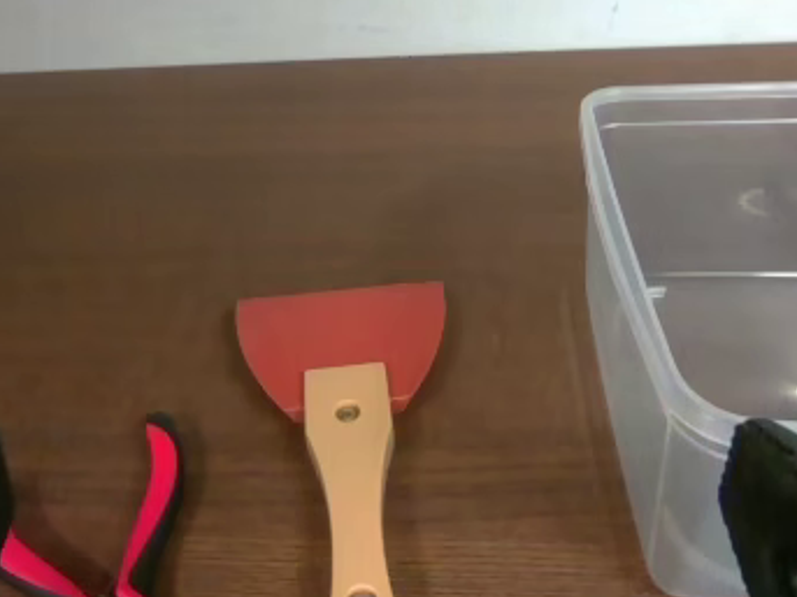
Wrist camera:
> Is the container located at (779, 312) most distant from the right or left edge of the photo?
left
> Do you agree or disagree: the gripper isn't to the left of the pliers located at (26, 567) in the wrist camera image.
agree
